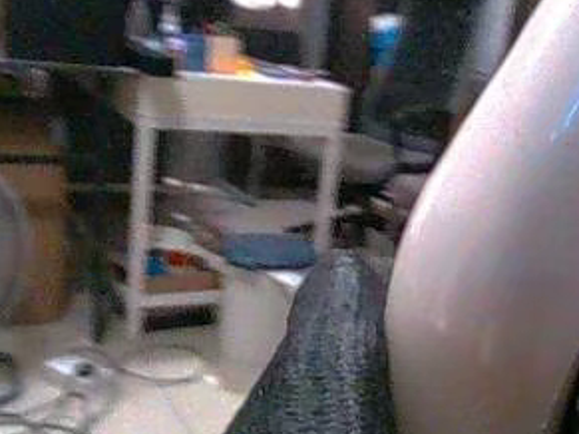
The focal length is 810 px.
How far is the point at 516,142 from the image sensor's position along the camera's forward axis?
0.072m

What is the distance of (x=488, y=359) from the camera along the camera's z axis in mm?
73

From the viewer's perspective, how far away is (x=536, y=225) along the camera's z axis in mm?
70

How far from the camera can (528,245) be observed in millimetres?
71

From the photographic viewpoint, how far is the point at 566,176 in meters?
0.069

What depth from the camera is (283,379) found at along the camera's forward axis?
76 millimetres

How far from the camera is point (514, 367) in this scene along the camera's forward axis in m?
0.072

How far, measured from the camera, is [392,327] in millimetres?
80

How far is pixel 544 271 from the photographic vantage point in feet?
0.231
